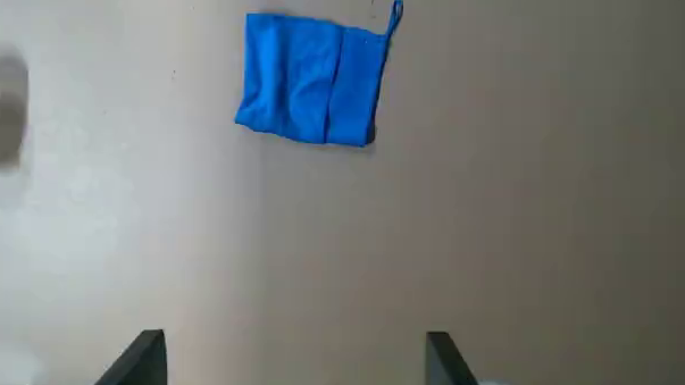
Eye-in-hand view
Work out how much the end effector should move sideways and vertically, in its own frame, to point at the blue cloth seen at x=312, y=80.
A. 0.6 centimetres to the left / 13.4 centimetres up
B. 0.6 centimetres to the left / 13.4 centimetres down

A

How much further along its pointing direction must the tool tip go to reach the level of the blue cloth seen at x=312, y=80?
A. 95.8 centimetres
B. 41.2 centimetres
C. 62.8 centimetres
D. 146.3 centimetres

B

